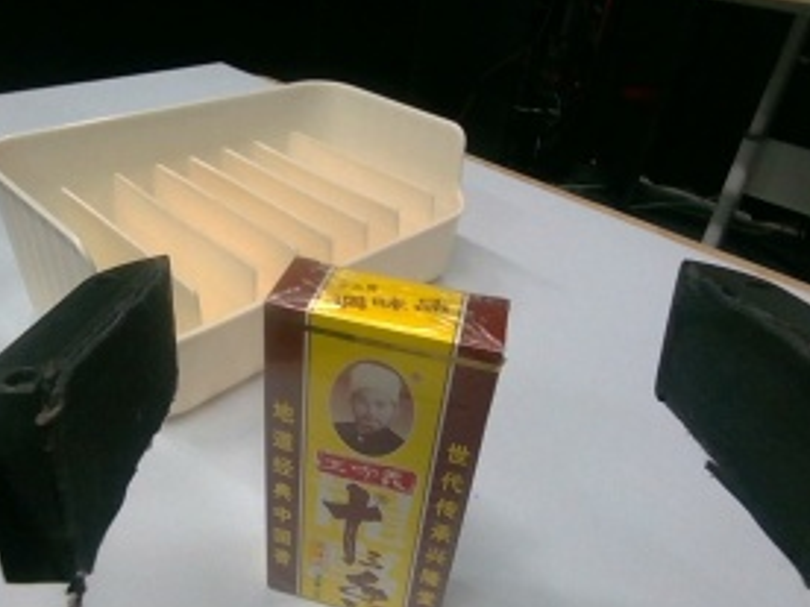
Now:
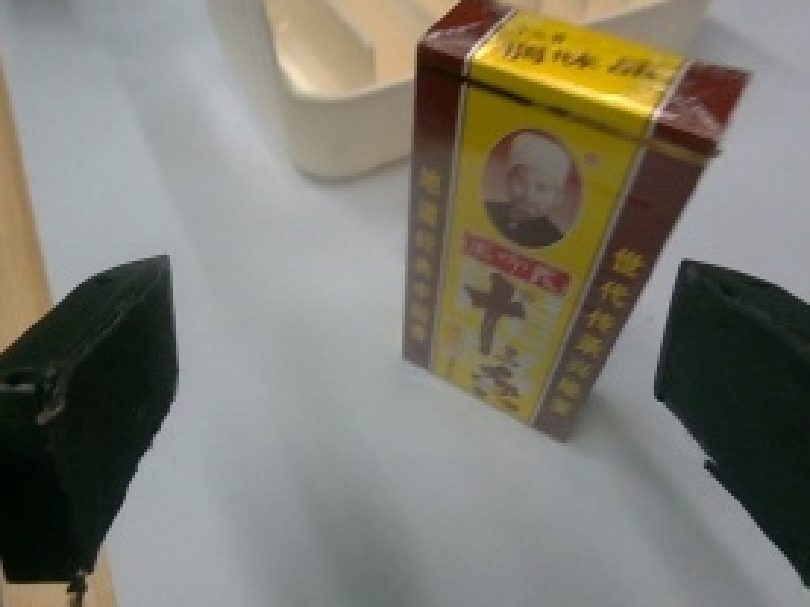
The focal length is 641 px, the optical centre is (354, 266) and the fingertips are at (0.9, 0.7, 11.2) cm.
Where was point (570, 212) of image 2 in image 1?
[407, 421]
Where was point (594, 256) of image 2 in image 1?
[431, 454]
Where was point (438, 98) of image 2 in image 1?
[286, 344]
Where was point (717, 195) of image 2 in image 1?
[505, 386]
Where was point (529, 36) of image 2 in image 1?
[350, 289]
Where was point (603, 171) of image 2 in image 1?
[426, 385]
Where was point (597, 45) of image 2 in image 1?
[401, 290]
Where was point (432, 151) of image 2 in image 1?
[283, 387]
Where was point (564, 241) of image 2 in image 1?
[406, 445]
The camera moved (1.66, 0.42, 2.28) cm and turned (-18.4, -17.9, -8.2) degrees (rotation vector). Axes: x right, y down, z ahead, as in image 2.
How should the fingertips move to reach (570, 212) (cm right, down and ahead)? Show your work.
Same point in image 1: (407, 421)
Lens distortion: small
Without the rotation = (407, 421) rotated by (18.4, 17.9, 8.2) degrees = (608, 236)
Disparity in x = 608 − 570 = 38 px
Pixels from centre = 608 − 354 = 254 px
Depth = (focal length × move right − pixels from centre × move ahead) ÷ disparity = (641 × 1.66 − 254 × 2.28) ÷ 38 = (1064.06 − 579.12) ÷ 38 = 484.94 ÷ 38 = 12.8 cm
Right of the camera = (x − centre x) × depth ÷ focal length = (570 − 354) × 12.8 ÷ 641 = 4.3 cm
Down from the camera = (y − centre y) × depth ÷ focal length = (212 − 266) × 12.8 ÷ 641 = -1.1 cm
Offset = (right, down, depth) − fingertips = (4.3, -1.1, 12.8) − (0.9, 0.7, 11.2) = (3.4, -1.8, 1.6) cm
Between the fingers? no
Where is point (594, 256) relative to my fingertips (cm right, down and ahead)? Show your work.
Same point in image 1: (431, 454)
Lens distortion: small
Without the rotation = (431, 454) rotated by (18.4, 17.9, 8.2) degrees = (627, 273)
Disparity in x = 627 − 594 = 33 px
Pixels from centre = 627 − 354 = 273 px
Depth = (focal length × move right − pixels from centre × move ahead) ÷ disparity = (641 × 1.66 − 273 × 2.28) ÷ 33 = (1064.06 − 622.44) ÷ 33 = 441.62 ÷ 33 = 13.4 cm
Right of the camera = (x − centre x) × depth ÷ focal length = (594 − 354) × 13.4 ÷ 641 = 5.0 cm
Down from the camera = (y − centre y) × depth ÷ focal length = (256 − 266) × 13.4 ÷ 641 = -0.2 cm
Offset = (right, down, depth) − fingertips = (5.0, -0.2, 13.4) − (0.9, 0.7, 11.2) = (4.1, -0.9, 2.2) cm
Between the fingers? no
